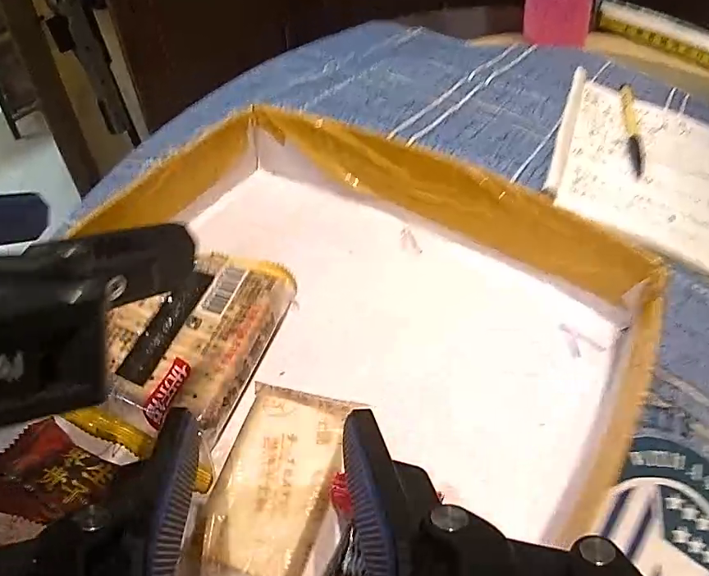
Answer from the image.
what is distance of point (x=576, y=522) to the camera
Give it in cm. 13.6
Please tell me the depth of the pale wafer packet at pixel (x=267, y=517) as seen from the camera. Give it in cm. 15.0
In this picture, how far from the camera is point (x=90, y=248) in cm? 9.3
